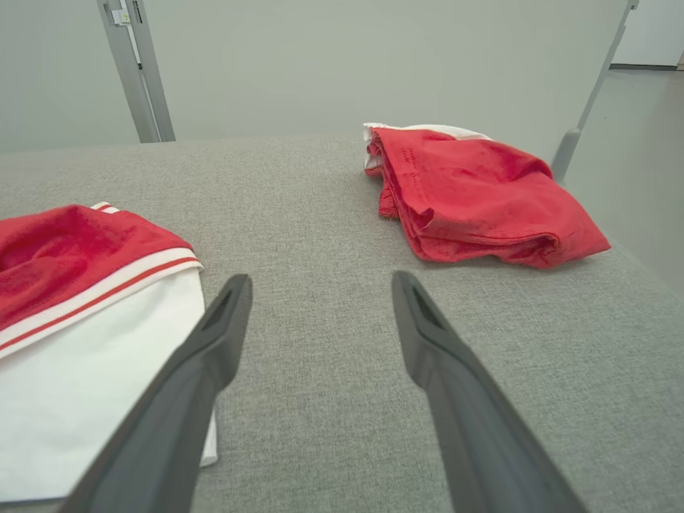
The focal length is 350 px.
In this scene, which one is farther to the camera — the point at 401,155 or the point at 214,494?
the point at 401,155

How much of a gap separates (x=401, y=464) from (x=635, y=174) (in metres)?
1.628

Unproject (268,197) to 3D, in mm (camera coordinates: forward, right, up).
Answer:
(312, -67, 54)

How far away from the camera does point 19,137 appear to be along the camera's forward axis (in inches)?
25.37

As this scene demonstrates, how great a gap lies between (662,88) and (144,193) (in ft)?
10.873

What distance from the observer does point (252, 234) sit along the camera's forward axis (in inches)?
10.53

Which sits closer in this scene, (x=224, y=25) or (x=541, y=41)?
(x=224, y=25)

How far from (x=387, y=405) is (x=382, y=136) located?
201 mm

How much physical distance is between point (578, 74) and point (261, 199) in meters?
0.878

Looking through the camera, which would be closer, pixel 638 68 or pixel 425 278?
pixel 425 278

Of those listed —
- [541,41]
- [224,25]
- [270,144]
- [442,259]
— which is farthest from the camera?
[541,41]

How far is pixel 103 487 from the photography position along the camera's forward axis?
0.158 feet

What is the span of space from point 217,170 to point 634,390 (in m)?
0.361

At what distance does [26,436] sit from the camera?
144 mm

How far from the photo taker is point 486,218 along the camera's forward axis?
243mm

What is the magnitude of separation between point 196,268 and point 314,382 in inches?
4.39

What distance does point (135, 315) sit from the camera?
19.3cm

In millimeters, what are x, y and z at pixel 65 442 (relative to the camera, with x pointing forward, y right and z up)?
(146, -128, -86)

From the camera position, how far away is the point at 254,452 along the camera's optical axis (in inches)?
6.24

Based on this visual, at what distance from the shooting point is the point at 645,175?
4.392 ft

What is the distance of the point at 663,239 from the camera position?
1.032 meters

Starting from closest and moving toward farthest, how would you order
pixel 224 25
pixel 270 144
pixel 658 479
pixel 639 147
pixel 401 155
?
1. pixel 658 479
2. pixel 401 155
3. pixel 270 144
4. pixel 224 25
5. pixel 639 147

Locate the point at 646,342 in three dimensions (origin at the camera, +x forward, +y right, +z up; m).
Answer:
(0.228, 0.189, -0.053)
